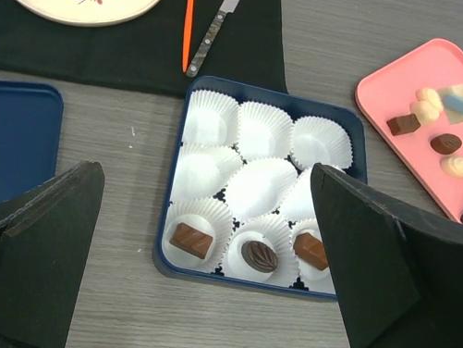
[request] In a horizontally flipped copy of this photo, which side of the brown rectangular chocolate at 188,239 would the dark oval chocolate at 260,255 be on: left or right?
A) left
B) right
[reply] A
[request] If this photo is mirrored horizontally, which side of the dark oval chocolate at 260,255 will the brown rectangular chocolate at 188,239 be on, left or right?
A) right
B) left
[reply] A
